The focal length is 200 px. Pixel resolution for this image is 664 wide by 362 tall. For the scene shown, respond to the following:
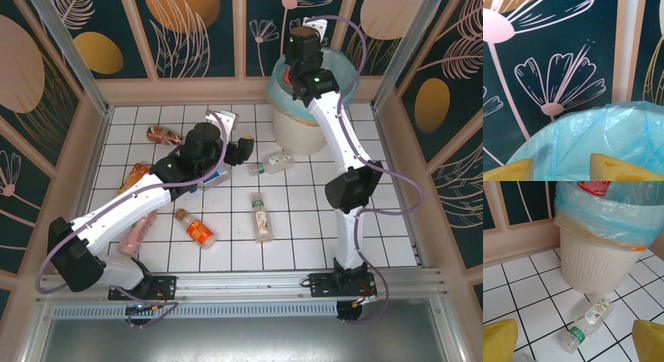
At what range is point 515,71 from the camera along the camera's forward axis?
0.911 ft

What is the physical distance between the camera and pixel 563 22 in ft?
0.853

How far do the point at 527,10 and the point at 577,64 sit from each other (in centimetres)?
11.0

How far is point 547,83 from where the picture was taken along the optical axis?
0.309m

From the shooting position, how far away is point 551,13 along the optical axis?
24.8 centimetres

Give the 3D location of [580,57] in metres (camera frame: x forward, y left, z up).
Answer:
(0.301, -0.010, 0.050)

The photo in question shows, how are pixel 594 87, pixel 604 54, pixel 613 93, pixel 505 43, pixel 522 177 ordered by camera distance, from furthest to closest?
pixel 613 93 → pixel 594 87 → pixel 604 54 → pixel 505 43 → pixel 522 177

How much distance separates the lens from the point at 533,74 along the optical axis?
291 millimetres

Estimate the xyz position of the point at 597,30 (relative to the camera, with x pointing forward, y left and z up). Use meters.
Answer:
(0.285, -0.034, 0.085)

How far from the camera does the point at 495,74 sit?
269 millimetres

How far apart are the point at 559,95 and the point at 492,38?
0.142m

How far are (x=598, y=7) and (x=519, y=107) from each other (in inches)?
7.53

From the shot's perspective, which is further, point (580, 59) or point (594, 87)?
point (594, 87)

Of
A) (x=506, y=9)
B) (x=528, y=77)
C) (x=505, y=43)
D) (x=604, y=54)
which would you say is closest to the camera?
(x=506, y=9)

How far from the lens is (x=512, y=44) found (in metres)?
0.253

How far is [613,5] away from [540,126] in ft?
0.763

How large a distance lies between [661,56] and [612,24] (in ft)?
0.410

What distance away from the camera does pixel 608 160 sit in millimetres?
84

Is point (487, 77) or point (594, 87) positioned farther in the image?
point (594, 87)

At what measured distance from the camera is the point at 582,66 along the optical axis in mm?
312

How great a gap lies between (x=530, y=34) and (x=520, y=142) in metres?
0.213

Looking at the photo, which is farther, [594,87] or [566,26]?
[594,87]

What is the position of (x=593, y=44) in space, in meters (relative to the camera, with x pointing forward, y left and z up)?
(0.295, -0.029, 0.068)
